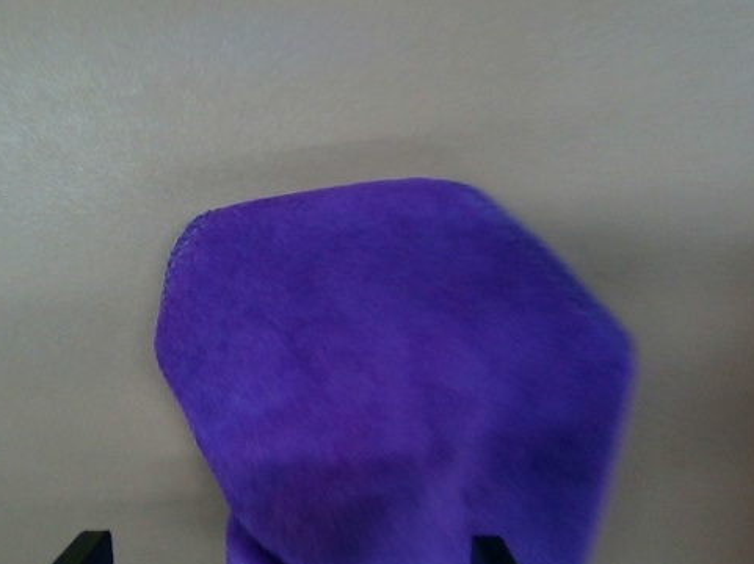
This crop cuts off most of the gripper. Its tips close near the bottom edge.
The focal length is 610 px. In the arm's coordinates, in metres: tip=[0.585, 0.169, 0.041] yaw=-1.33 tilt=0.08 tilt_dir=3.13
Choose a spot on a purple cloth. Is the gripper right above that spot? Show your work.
Purple cloth: pixel (398, 379)
Where the gripper would land: (304, 496)
Offset right in the picture ≈ 0.031 m
Offset up in the picture ≈ 0.037 m
Picture right, in the arm's axes = (cos(yaw), sin(yaw)) = (cos(-1.33), sin(-1.33)) = (0.238, -0.971)
Picture up, in the arm's axes = (-sin(yaw), cos(yaw)) = (0.971, 0.238)
Move = offset right × picture right + offset up × picture up = 0.031 × (0.238, -0.971) + 0.037 × (0.971, 0.238) = (0.043, -0.021) m
Goal = tip + move = (0.585, 0.169) + (0.043, -0.021) = (0.628, 0.148) m
Distance to move = √(0.043² + (-0.021)²) = 0.048 m
Lined up (within 0.02 m)? 0.048 ≥ 0.02, so no
